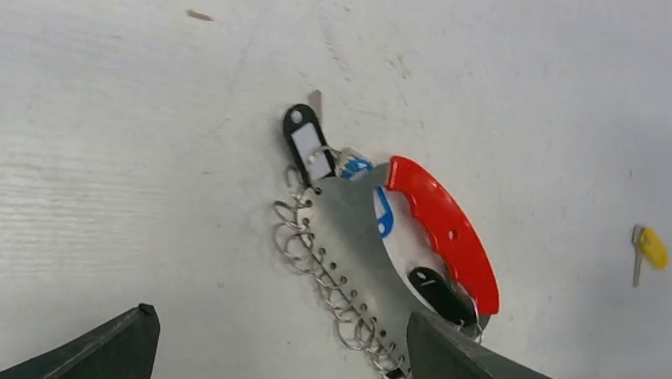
Facing the camera, which way do I nudge the yellow key near column 650, row 245 so it gets nearer the glossy red handle, my left or right?

right

To correct an aim that landed on the yellow key near column 650, row 245 when the glossy red handle was the target, which way in the image should it move, left or right?

left

If the glossy red handle and the yellow key near column 650, row 245 swapped places, would the glossy red handle look smaller to the camera afterward?

yes

If the yellow key near column 650, row 245 and the glossy red handle swapped places, would the yellow key near column 650, row 245 end up closer to the camera than it is now?

yes

